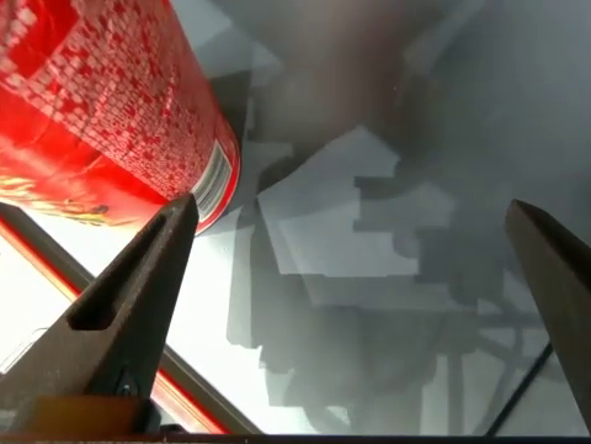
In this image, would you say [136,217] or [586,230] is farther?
[586,230]

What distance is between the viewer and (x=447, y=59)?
20.9 cm

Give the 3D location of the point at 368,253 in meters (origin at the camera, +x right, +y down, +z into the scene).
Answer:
(0.034, 0.014, 0.188)

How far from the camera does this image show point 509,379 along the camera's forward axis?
175 mm

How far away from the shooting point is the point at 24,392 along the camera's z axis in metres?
0.071

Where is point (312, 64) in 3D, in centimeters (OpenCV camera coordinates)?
(0.9, -8.1, 20.9)

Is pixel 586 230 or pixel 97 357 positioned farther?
pixel 586 230

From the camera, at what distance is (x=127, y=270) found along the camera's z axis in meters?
0.098

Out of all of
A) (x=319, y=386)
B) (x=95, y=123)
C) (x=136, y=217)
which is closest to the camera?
(x=95, y=123)

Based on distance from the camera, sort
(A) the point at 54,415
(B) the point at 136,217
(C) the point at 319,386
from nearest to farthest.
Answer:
(A) the point at 54,415
(B) the point at 136,217
(C) the point at 319,386

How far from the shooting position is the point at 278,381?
0.581 ft

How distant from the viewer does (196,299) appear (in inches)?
7.29

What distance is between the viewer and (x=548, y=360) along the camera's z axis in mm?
176

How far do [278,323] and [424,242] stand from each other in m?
0.077

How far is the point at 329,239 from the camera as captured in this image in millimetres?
190

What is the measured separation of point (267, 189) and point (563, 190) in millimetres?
146

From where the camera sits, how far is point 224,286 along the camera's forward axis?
18.6 centimetres

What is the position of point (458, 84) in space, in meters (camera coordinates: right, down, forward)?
(0.085, -0.072, 0.206)

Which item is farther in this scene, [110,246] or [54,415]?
[110,246]

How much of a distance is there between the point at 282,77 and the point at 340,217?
7.8 cm

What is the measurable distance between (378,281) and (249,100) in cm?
10.8

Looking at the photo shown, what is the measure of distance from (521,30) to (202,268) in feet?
0.683

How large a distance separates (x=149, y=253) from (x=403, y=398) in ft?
0.424
